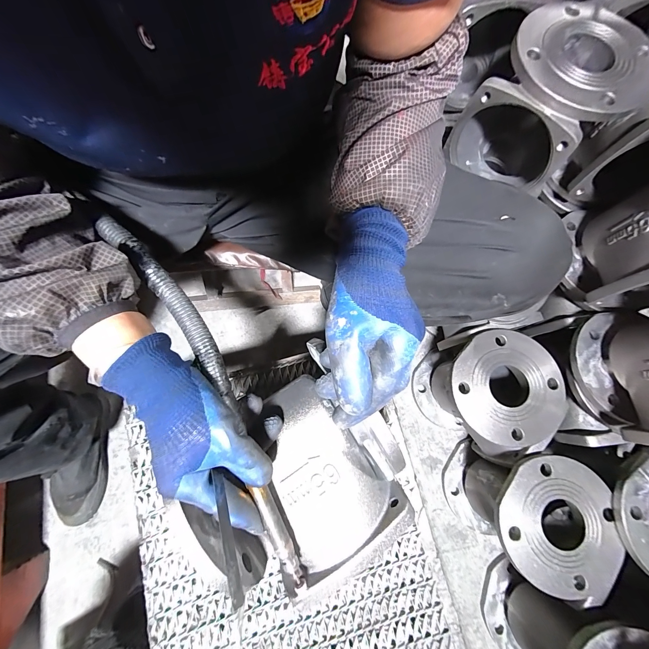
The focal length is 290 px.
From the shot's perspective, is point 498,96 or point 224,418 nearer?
point 224,418

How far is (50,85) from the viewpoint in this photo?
0.151 meters

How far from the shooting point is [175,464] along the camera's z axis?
0.203 m

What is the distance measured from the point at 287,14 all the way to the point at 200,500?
1.006 ft

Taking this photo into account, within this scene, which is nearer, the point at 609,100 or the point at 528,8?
the point at 609,100

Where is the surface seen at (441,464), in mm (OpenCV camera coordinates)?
(247, 297, 605)

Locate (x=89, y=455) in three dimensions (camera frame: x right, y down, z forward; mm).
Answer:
(-451, 251, 550)

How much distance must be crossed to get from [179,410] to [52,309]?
10.8cm

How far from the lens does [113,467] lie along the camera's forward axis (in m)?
0.584

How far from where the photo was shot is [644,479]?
0.408 meters

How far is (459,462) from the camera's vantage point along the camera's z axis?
59.6cm

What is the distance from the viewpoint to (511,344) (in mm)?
467

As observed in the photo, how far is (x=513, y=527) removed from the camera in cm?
40.7

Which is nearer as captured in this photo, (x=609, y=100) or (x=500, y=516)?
(x=609, y=100)

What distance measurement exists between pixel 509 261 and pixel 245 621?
528 millimetres

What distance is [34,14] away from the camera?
0.438ft

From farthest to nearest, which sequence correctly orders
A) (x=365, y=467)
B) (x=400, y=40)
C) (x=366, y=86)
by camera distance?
(x=365, y=467), (x=366, y=86), (x=400, y=40)

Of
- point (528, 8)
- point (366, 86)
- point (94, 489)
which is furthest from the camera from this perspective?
point (94, 489)

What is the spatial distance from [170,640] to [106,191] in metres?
0.542

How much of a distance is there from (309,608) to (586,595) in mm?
374

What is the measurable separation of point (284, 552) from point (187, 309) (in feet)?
0.760

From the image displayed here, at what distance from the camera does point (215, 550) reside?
0.245 metres

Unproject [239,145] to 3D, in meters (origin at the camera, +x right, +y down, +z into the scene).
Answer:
(-0.073, -0.155, 0.248)
